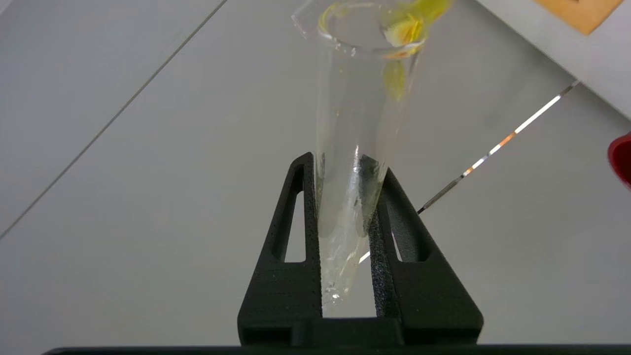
Let me know the depth of the dark red cup near 622,158.
Measured from the camera, the dark red cup near 622,158 is 20.9 cm away.
Between the dark red cup near 622,158 and the surface at 491,326, what's the distance?
The actual distance between the dark red cup near 622,158 and the surface at 491,326 is close to 20.4 cm.
Which of these two is further from the camera: the surface at 221,239, the surface at 491,326?
Of the surface at 221,239 and the surface at 491,326, the one with the larger depth is the surface at 221,239.
Range to the surface at 442,219?
The range from the camera to the surface at 442,219 is 34.9 cm.
Which of the surface at 131,274 and the surface at 413,288 is at the front, depth-wise?
Of the surface at 131,274 and the surface at 413,288, the lower depth value goes to the surface at 413,288.
Compute the depth of the surface at 263,88 in camera coordinates.
The camera's distance to the surface at 263,88 comes out to 42.9 cm.
